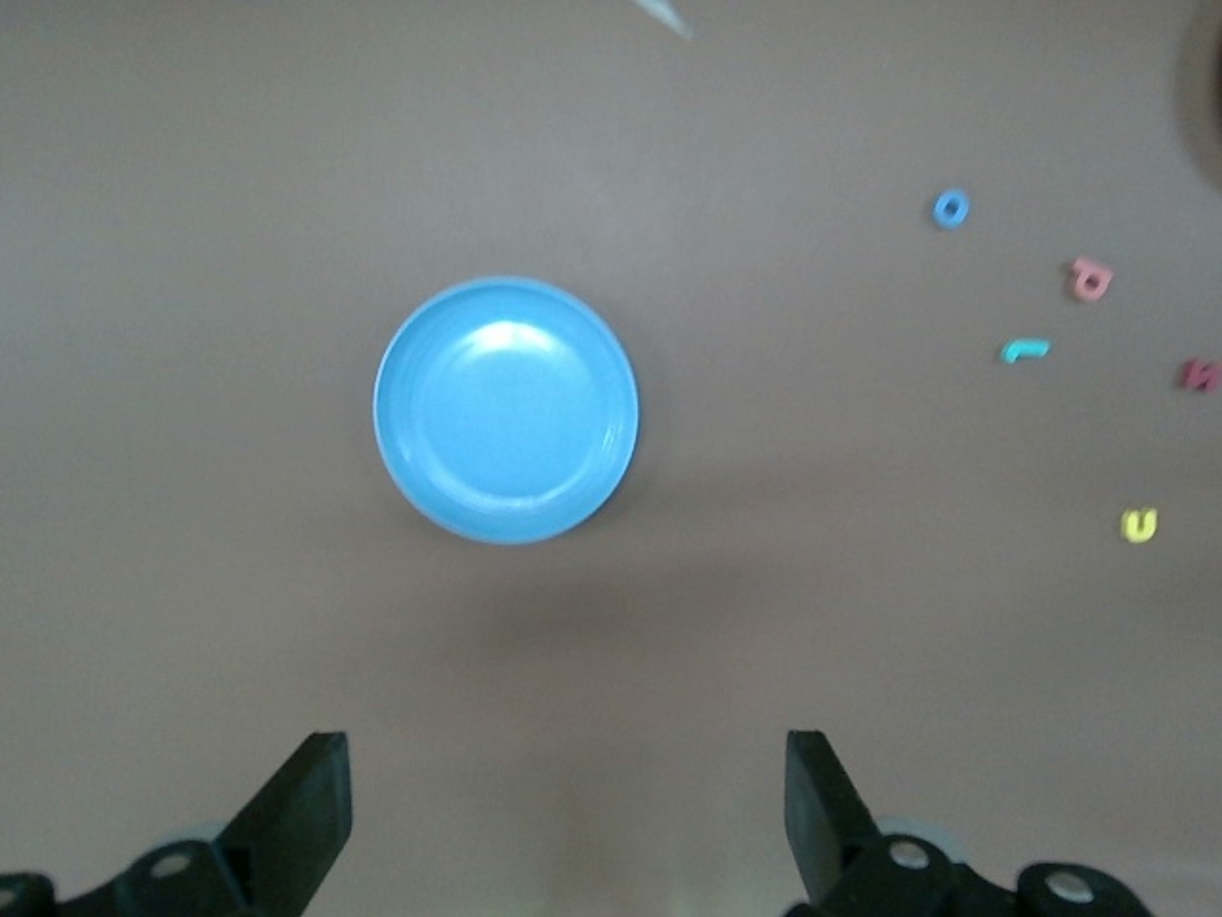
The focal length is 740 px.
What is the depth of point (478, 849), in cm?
64.5
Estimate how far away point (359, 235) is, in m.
0.550
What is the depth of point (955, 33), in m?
0.535
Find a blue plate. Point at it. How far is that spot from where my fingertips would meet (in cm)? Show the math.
Where the fingertips would meet: pixel (570, 746), depth ≈ 16.4 cm
Blue plate: pixel (506, 411), depth ≈ 57.2 cm
Forward = object depth − fingertip depth = 57.2 − 16.4 = 40.8 cm
Right of the fingertips ≈ -7.5 cm
Down from the fingertips ≈ -10.5 cm
Straight-line distance = √(forward² + right² + down²) = √(40.8² + (-7.5)² + (-10.5)²) = 42.8 cm
